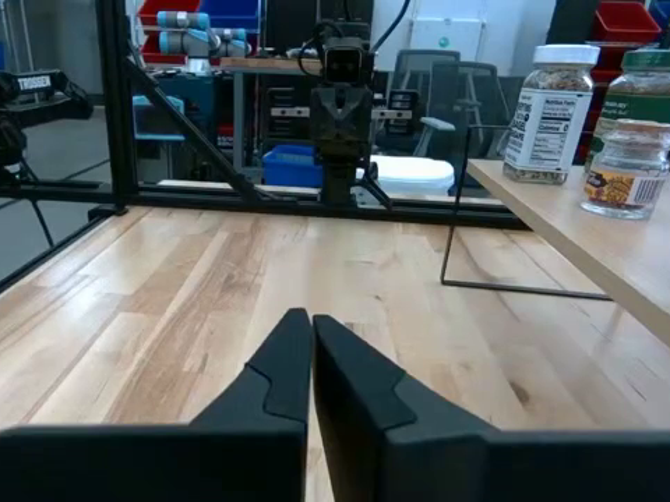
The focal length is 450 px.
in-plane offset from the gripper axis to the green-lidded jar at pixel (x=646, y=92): Right by 0.306 meters, up by 0.051 meters
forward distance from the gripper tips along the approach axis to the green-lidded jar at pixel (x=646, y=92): 0.305 meters
